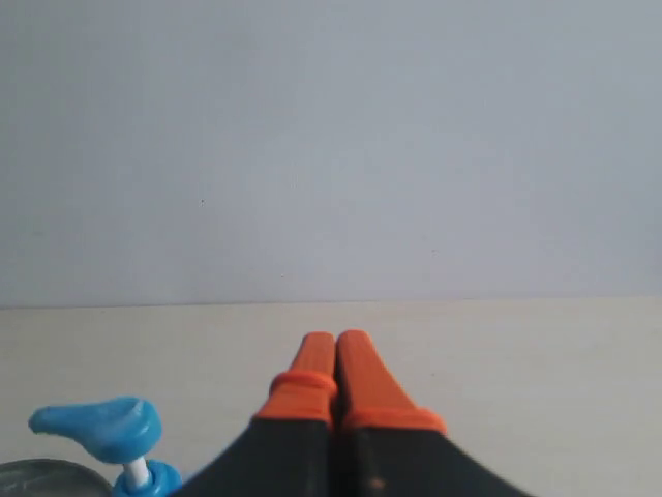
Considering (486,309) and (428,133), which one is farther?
(486,309)

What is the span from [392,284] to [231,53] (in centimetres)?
36.7

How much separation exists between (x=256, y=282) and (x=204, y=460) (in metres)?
0.263

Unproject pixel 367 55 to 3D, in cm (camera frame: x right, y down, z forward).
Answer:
(4.3, -19.3, 57.0)

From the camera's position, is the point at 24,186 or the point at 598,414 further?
the point at 24,186

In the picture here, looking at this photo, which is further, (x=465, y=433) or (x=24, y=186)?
(x=24, y=186)

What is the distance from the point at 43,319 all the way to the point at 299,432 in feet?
2.512

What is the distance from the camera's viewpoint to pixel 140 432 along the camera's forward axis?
0.227m

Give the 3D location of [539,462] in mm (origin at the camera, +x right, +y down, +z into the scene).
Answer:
(199, 220, 486)

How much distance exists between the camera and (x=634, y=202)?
63.9 centimetres

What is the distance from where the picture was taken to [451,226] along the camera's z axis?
66.7 cm

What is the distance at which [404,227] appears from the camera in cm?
67.1

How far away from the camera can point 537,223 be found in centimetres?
65.9

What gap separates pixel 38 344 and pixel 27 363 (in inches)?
1.38

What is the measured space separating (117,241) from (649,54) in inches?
26.90

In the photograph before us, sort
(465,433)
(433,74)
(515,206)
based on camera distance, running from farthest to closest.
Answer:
1. (515,206)
2. (433,74)
3. (465,433)

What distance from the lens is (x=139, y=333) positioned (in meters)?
0.684

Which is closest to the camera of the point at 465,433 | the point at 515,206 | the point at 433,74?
the point at 465,433

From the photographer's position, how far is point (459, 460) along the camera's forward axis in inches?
2.60

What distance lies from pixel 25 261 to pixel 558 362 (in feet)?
2.324

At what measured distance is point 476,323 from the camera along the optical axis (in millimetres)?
659

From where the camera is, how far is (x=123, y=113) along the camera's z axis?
614 millimetres

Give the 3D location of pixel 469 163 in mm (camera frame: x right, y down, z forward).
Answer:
(171, -81, 625)
